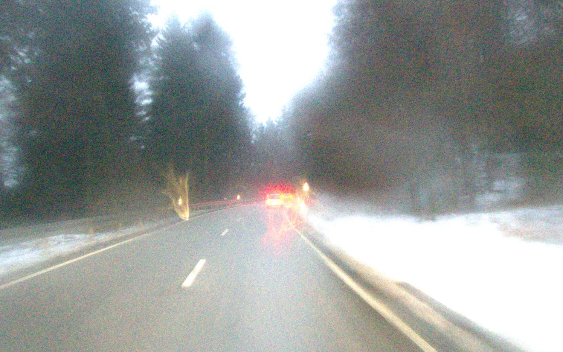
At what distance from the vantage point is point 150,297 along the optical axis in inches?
348

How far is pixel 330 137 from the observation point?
64.1 meters

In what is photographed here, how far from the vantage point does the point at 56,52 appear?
27412 mm

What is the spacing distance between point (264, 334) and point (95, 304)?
9.13ft

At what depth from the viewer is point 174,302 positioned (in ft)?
28.4

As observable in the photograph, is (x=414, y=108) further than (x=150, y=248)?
Yes

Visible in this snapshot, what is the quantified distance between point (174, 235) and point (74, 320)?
14.5 metres

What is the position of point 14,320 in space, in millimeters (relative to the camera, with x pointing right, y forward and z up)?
(-3248, 7252, -1673)

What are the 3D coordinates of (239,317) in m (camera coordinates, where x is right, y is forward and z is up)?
(-0.53, 7.57, -1.69)

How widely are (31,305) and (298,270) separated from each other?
547 centimetres

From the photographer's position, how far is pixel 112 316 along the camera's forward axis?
24.3 feet

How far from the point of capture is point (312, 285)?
10253mm

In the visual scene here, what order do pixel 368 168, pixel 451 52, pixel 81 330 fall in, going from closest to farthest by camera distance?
pixel 81 330 < pixel 451 52 < pixel 368 168

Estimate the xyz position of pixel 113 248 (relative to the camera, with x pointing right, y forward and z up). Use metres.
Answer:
(-4.70, 16.81, -1.93)

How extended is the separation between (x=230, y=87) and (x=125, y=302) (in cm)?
5329

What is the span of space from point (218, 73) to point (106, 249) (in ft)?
155

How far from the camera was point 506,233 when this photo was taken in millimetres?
13959

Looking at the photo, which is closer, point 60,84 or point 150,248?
point 150,248

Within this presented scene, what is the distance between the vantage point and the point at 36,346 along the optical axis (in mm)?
6049

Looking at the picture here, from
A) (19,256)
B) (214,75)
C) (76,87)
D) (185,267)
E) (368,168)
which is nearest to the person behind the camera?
(185,267)

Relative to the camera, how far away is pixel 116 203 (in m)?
38.3

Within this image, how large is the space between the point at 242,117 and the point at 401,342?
56165 millimetres

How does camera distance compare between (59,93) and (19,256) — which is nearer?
(19,256)
